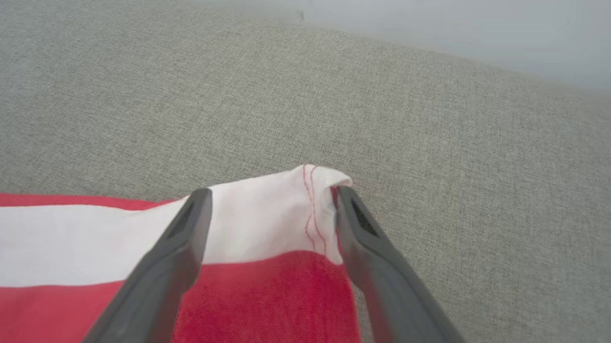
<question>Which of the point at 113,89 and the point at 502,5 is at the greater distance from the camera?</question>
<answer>point at 502,5</answer>
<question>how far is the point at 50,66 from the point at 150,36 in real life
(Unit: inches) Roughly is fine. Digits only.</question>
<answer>3</answer>
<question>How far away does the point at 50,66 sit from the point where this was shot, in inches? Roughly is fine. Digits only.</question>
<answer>9</answer>
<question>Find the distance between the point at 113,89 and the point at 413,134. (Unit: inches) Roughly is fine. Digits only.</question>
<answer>8</answer>
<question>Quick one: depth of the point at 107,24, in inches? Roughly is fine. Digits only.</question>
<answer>10</answer>
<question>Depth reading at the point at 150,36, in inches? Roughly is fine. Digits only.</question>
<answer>9</answer>
